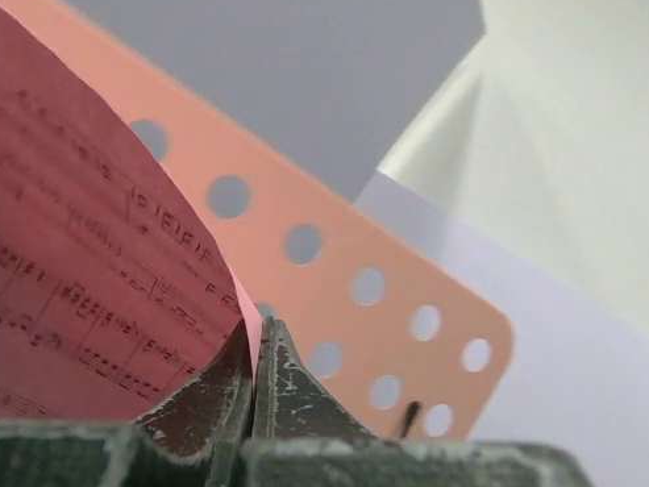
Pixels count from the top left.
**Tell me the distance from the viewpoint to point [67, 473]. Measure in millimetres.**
31 millimetres.

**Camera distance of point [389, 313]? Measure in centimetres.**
29.7 centimetres.

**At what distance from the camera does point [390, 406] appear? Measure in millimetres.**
306 millimetres.

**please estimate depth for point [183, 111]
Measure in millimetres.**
238 millimetres.

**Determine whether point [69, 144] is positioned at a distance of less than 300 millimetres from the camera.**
Yes.

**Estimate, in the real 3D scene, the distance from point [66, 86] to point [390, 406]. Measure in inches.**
9.1 inches.

